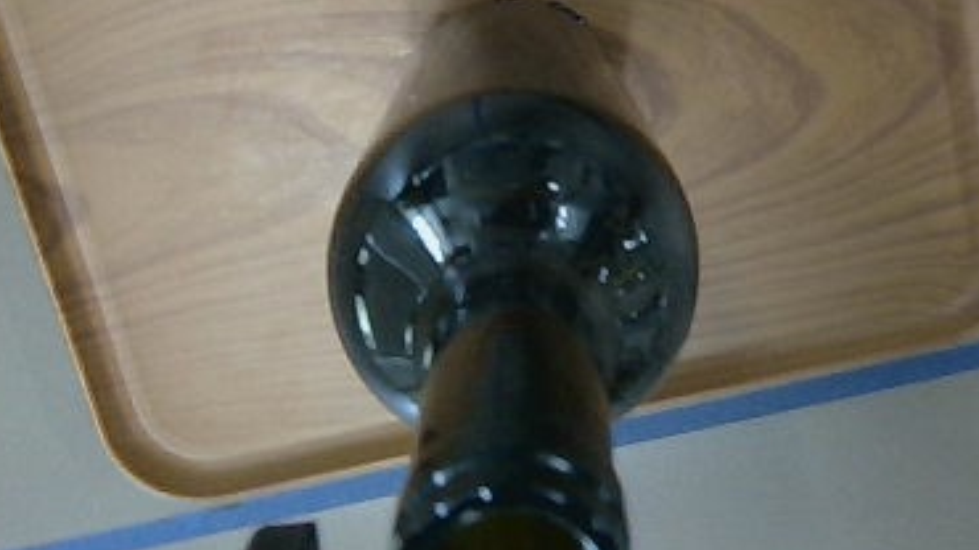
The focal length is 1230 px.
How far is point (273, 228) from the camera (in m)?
0.396
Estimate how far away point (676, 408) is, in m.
0.423
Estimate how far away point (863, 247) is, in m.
0.408
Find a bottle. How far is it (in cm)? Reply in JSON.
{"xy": [511, 260], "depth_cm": 20.7}
